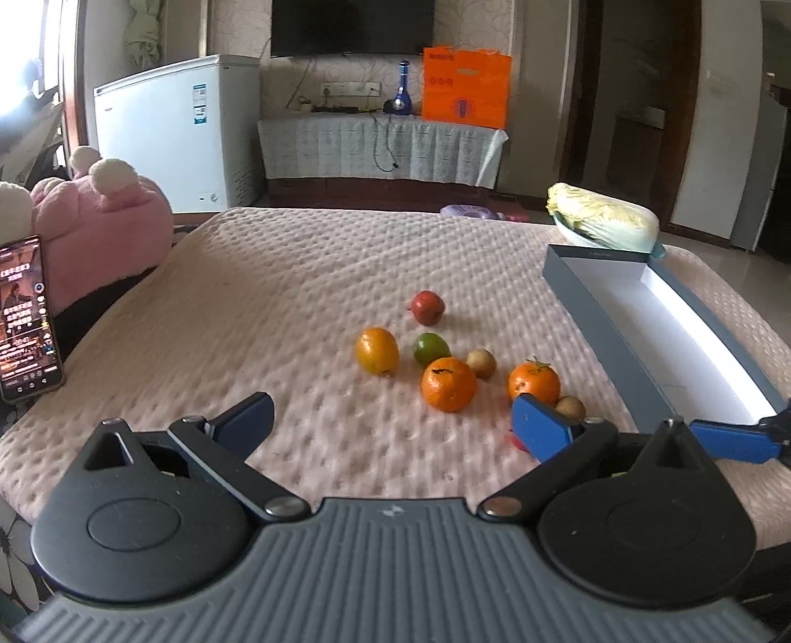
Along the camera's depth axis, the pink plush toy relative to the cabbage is closer.
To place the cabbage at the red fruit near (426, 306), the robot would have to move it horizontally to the left in the image.
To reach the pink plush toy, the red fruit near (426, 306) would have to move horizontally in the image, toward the left.
